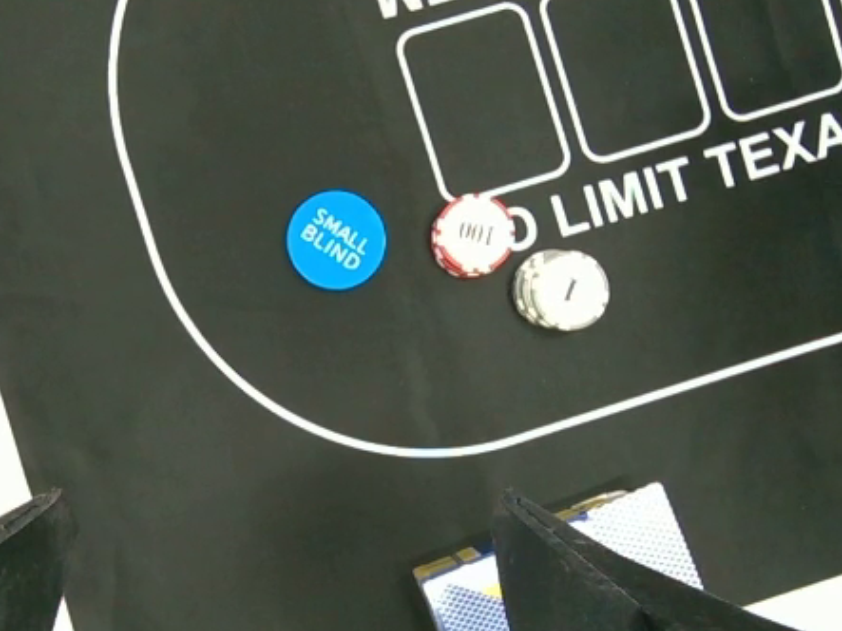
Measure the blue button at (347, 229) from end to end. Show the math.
Real span ~ 5.0 cm
Edge pixels: (302, 275), (372, 205)
Apparent span = sqrt((372 - 302)**2 + (275 - 205)**2) = 99 px
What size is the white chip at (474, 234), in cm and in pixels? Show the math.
Real span ~ 4.2 cm
Edge pixels: (432, 234), (514, 234)
Apparent span = 514 - 432 = 82 px
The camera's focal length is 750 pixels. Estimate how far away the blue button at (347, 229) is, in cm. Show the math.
Distance from the camera = focal length * real span / apparent span = 750 * 5.0 / 99 = 37.9 cm
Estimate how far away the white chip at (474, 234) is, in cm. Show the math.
Distance from the camera = focal length * real span / apparent span = 750 * 4.2 / 82 = 38.4 cm
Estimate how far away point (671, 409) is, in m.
0.391
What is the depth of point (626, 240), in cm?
38.9
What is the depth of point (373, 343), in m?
0.384
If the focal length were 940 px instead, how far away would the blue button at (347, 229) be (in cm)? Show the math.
Distance from the camera = focal length * real span / apparent span = 940 * 5.0 / 99 = 47.5 cm
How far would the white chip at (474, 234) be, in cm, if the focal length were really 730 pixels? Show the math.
Distance from the camera = focal length * real span / apparent span = 730 * 4.2 / 82 = 37.4 cm
